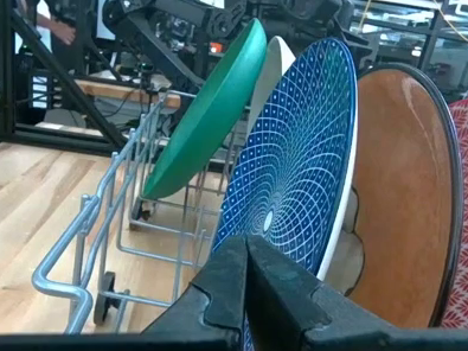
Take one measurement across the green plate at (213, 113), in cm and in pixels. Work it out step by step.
True span ≈ 20.6 cm
Edge pixels: (159, 197), (264, 33)
Span in the image = √((264 − 159)² + (197 − 33)²) = 195 px
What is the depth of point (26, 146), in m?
0.741
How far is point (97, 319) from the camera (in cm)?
31.6
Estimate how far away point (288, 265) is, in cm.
8.5
